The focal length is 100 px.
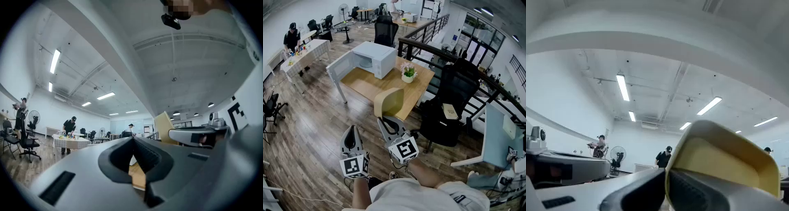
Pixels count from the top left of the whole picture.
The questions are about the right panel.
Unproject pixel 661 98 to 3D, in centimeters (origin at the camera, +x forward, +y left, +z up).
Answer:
(412.4, -13.5, 27.6)

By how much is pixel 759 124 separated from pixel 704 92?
315.1cm

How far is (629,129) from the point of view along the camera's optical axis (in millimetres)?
6063

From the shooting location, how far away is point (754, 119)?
4.45 m

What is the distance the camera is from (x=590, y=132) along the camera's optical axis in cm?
391.9

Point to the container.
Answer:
[724,161]

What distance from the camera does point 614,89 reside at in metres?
3.96

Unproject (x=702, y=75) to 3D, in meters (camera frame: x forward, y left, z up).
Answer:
(2.959, -1.338, 0.945)

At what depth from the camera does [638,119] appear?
5.86 m

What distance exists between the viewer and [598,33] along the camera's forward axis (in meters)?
0.90

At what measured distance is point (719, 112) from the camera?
468.7 centimetres

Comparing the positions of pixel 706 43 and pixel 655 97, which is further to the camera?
pixel 655 97

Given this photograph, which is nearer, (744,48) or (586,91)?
(744,48)

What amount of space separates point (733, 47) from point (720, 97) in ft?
5.57

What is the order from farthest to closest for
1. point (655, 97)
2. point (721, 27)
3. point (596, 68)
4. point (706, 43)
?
point (655, 97) > point (596, 68) > point (721, 27) > point (706, 43)

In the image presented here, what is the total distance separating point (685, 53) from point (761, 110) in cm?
554.6

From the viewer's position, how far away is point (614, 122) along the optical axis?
615.7 centimetres

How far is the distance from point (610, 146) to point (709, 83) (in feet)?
19.39
